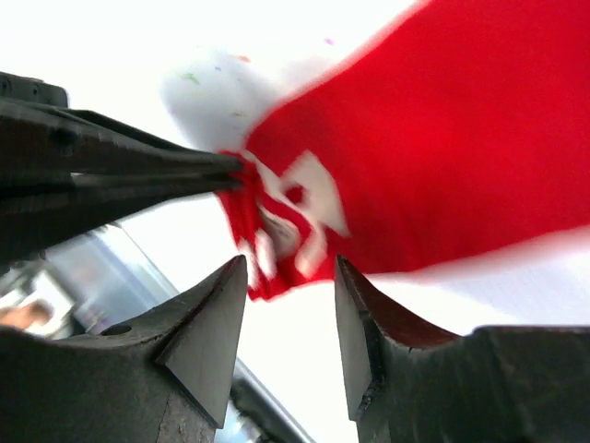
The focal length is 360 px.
real distance the surface at column 452, row 281 to the surface at column 568, row 205: 2 inches.
the surface at column 450, row 225 or the surface at column 568, row 205 farther away: The surface at column 450, row 225.
the surface at column 201, row 170 depth (from camera): 6 inches.
